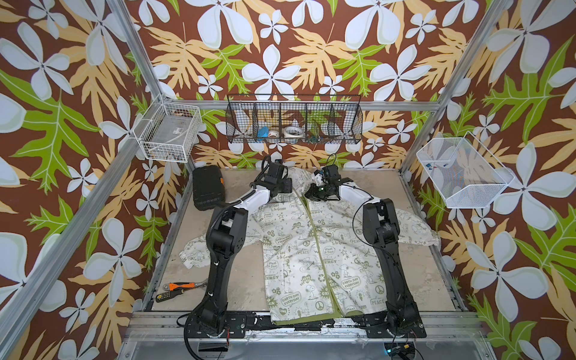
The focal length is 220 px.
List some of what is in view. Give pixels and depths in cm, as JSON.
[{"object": "white wire basket", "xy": [168, 130], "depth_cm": 87.3}, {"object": "black plastic case", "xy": [208, 181], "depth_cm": 110.6}, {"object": "white mesh basket", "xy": [454, 164], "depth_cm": 89.2}, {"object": "black wire basket", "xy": [298, 119], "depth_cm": 100.3}, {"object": "blue object in basket", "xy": [263, 132], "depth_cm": 95.2}, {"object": "white tape roll", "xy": [289, 131], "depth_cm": 100.3}]
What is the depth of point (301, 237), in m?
0.966
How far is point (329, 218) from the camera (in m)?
1.030
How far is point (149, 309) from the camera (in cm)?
79.8
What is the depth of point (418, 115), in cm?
101.4
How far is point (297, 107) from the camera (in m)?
0.948
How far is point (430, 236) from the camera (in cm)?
96.9
